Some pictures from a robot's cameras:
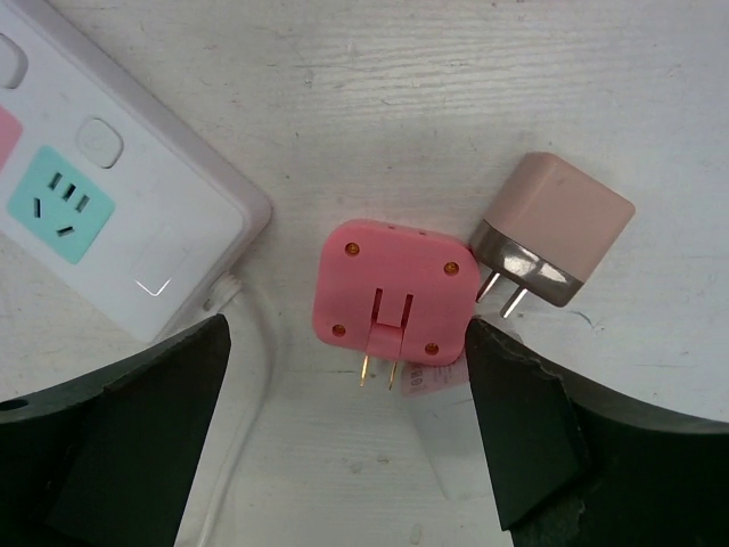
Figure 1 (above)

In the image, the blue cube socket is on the left.
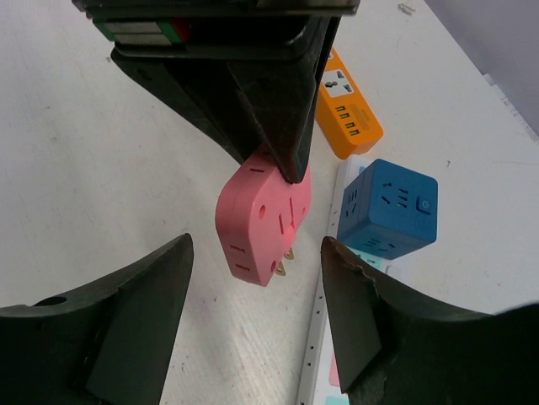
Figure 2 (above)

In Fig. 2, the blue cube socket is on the right.
